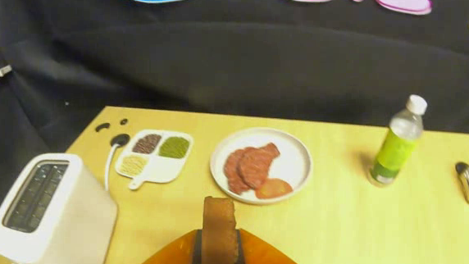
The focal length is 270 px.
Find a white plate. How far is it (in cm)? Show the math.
Pixel: (293, 165)
Edge pixels: (210, 166), (311, 166)
Size in pixels = 311 − 210 = 101 px
Real size ≈ 20.9 cm
Distance from the camera = focal length × real size ÷ size in pixels = 270 × 20.9 ÷ 101 = 55.9 cm
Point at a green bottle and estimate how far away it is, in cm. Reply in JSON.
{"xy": [406, 124], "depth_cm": 37.7}
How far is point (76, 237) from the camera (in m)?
0.326
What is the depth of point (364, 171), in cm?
50.8
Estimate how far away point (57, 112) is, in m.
0.886
